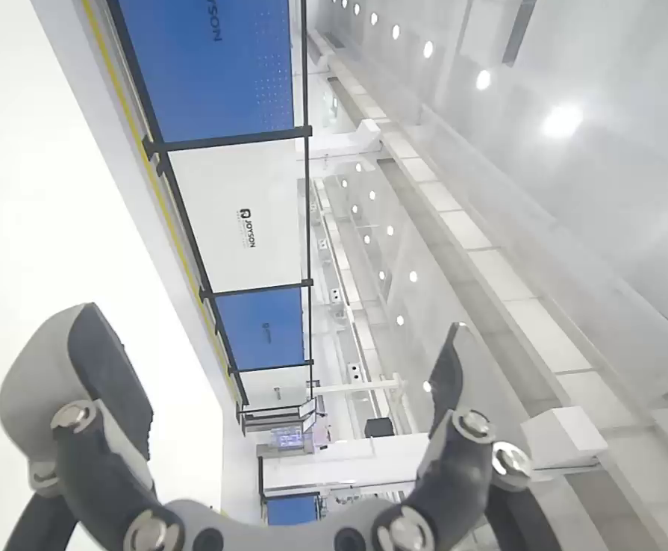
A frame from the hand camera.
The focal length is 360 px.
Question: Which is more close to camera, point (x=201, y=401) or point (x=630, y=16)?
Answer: point (x=201, y=401)

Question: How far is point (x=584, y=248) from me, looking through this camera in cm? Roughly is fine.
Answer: 434

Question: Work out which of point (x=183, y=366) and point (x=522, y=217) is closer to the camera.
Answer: point (x=183, y=366)

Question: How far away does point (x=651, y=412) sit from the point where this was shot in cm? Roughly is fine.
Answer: 368

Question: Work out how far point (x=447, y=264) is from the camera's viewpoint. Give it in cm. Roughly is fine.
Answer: 611

